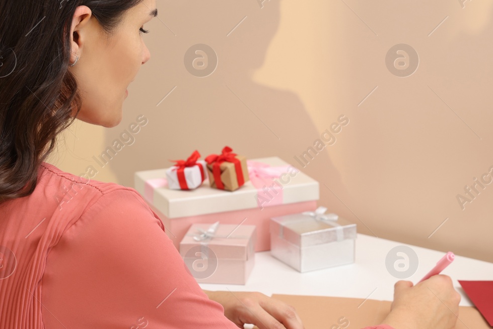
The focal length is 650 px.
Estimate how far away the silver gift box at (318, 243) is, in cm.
135.9
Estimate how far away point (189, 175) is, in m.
1.418
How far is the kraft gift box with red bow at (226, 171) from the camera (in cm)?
142.0
